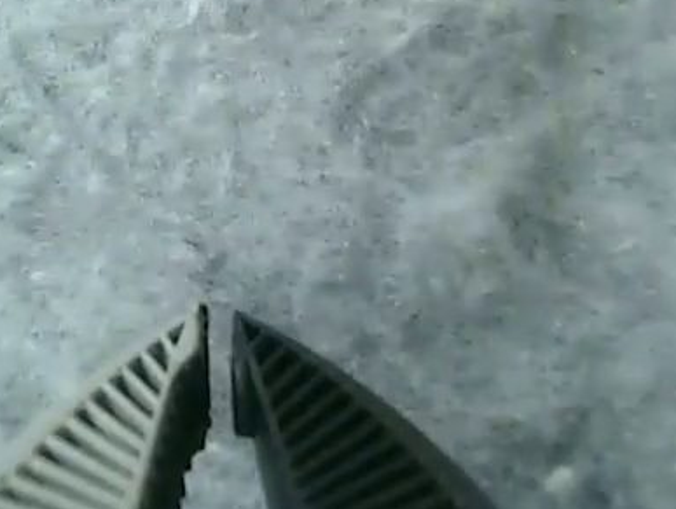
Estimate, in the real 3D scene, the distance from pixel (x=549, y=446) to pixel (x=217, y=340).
6.1 centimeters
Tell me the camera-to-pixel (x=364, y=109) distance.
15.1 centimeters
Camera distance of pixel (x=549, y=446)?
14.0 centimeters
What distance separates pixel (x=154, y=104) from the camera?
15.2 centimeters
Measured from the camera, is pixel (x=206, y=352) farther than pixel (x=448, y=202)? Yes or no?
No
